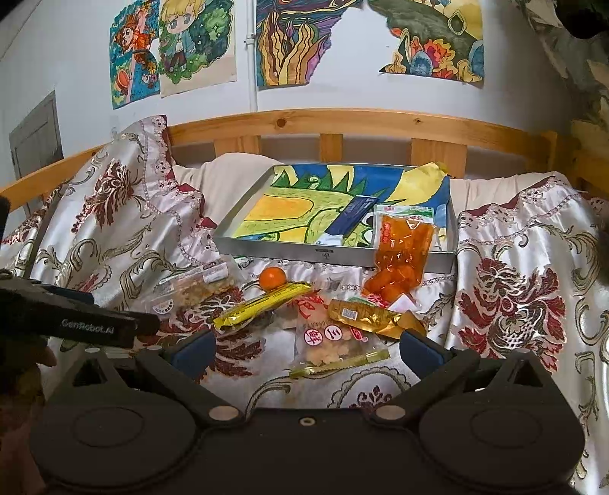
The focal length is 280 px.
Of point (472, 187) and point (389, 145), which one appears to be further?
point (389, 145)

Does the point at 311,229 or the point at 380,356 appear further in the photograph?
the point at 311,229

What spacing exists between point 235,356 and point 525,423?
0.852ft

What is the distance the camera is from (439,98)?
491 mm

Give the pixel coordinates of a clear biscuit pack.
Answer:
(190, 286)

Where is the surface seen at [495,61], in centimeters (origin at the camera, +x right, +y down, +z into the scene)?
(40.8, -44.0, 39.7)

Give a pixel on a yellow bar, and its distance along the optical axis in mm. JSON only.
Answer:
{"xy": [262, 304], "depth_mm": 289}

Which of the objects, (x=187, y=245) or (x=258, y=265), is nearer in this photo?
(x=258, y=265)

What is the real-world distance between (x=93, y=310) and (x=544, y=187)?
0.559 m

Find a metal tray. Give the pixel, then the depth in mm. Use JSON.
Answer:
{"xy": [335, 254], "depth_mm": 365}

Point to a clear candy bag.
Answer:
(335, 342)

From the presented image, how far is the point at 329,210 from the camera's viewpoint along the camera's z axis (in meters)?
0.481

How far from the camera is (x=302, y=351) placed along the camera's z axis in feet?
0.747

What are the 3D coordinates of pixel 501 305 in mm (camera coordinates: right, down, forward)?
(203, 45, 247)

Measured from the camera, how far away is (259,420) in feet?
0.178

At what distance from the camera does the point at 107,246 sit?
14.74 inches

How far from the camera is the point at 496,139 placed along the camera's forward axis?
0.440m

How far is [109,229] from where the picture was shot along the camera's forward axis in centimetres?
38.5

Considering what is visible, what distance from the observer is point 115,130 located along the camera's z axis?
2.403ft

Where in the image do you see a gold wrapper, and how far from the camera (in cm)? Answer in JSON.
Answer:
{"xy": [373, 315], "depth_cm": 25.3}

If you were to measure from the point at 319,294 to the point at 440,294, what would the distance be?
14.2 cm

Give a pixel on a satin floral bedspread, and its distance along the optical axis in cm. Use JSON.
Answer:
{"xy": [525, 289], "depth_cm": 24.6}

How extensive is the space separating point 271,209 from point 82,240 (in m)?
0.331
